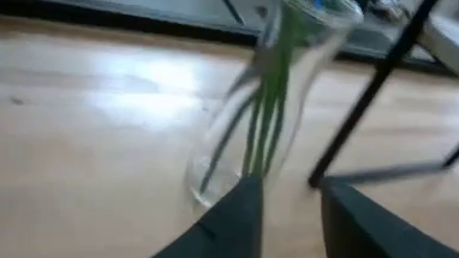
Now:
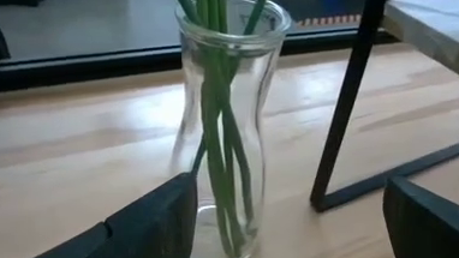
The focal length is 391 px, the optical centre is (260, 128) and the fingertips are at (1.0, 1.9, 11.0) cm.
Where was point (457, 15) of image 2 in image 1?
out of view
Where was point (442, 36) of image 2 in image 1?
out of view
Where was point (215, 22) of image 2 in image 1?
out of view
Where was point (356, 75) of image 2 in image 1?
[373, 83]
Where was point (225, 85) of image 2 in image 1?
[291, 52]
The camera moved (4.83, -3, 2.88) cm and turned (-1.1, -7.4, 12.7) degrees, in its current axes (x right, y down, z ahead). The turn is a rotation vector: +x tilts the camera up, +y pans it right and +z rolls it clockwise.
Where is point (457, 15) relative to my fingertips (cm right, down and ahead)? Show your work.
In image 1: out of view, so can't triangulate
Estimated depth ~ 17.5 cm
Right of the camera = (x - centre x) * depth / focal length = (457 - 260) * 17.5 / 391 = 8.8 cm
Down from the camera = (y - centre y) * depth / focal length = (15 - 128) * 17.5 / 391 = -5.1 cm
From the fingertips = (right, down, depth) - fingertips = (8.8, -5.1, 17.5) - (1.0, 1.9, 11.0) = (7.8, -7.0, 6.5) cm
Between the fingers? no
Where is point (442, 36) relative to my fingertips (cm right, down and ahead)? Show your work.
In image 1: out of view, so can't triangulate
Estimated depth ~ 15.7 cm
Right of the camera = (x - centre x) * depth / focal length = (442 - 260) * 15.7 / 391 = 7.3 cm
Down from the camera = (y - centre y) * depth / focal length = (36 - 128) * 15.7 / 391 = -3.7 cm
From the fingertips = (right, down, depth) - fingertips = (7.3, -3.7, 15.7) - (1.0, 1.9, 11.0) = (6.3, -5.6, 4.7) cm
Between the fingers? no
